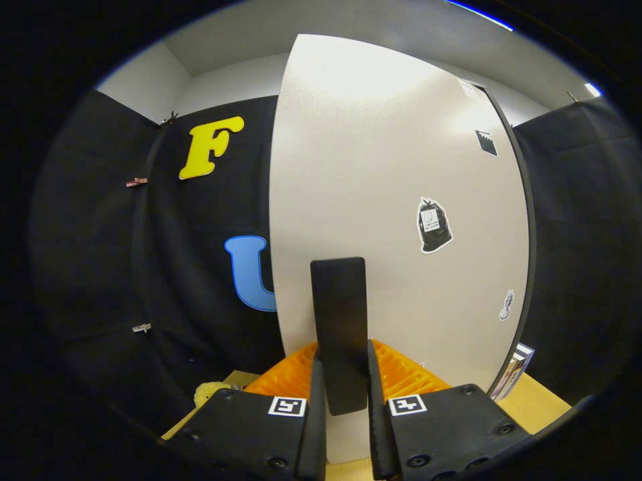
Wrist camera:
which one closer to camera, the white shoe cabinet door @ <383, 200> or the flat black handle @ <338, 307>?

the flat black handle

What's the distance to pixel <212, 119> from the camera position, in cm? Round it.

Somewhere near 75 centimetres.

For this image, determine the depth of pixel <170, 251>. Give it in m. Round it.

0.74 metres, roughly.

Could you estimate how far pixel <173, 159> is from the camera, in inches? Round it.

Somewhere near 29 inches.

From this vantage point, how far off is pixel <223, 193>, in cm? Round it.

It's roughly 74 centimetres from the lens.

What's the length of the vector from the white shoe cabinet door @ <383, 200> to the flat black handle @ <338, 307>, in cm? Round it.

My estimate is 10 centimetres.

